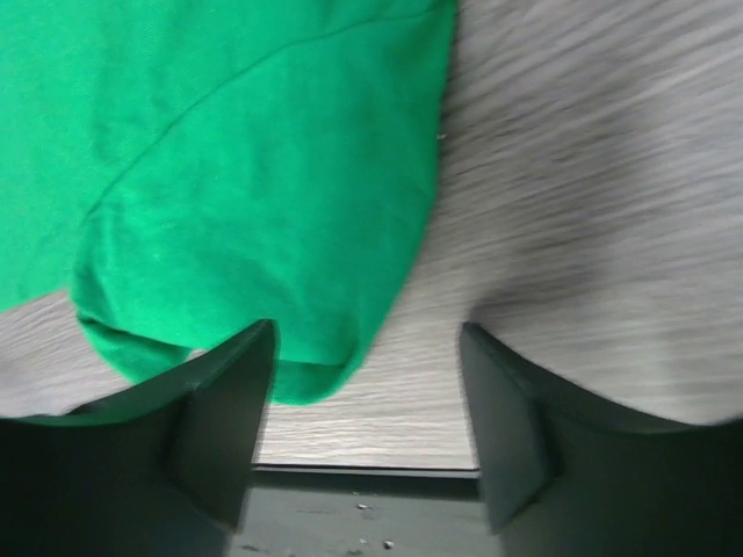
Depth-wise, along the approach, the green cloth at (x=217, y=165) lies in front of the fingers by 4.9 cm.
I need to move sideways to line up with the green cloth at (x=217, y=165), and the move is 5.2 cm left.
